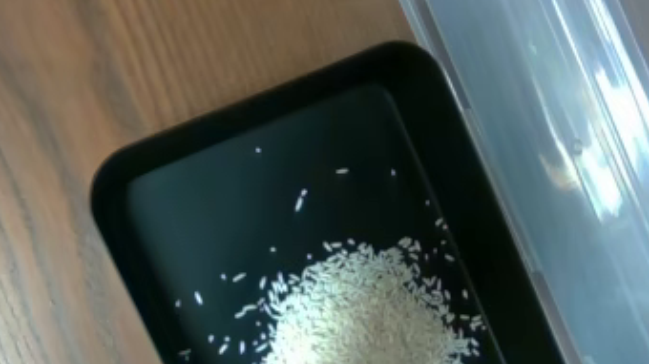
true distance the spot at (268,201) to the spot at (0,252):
131 millimetres.
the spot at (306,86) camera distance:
315 millimetres.
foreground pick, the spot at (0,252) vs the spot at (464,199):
The spot at (0,252).
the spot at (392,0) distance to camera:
359 millimetres.
